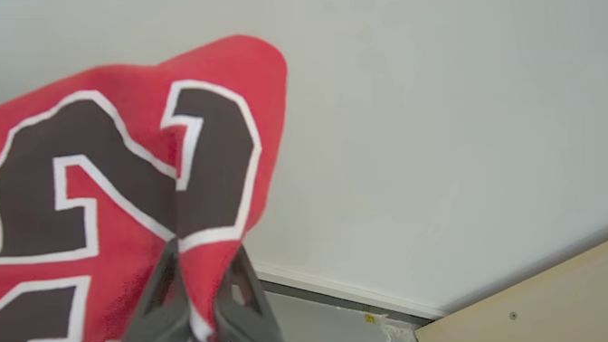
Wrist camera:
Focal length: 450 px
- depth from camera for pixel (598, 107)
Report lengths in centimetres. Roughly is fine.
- 58 cm.
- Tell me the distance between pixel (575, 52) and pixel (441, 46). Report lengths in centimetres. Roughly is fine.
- 15 cm.
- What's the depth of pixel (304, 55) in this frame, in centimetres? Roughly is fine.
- 49 cm.
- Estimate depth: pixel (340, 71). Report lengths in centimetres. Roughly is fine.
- 50 cm.
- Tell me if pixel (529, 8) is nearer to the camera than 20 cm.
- No.
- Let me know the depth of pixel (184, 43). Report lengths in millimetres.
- 440 mm.
